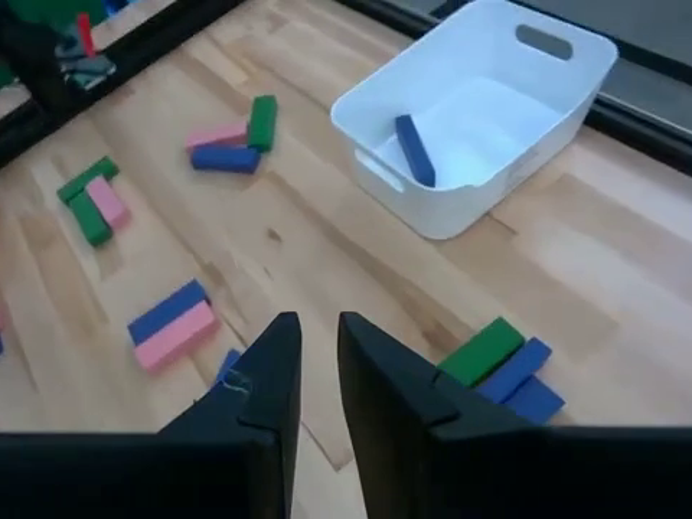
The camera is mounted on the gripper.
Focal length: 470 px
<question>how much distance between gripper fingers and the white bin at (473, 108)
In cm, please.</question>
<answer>42.1 cm.</answer>
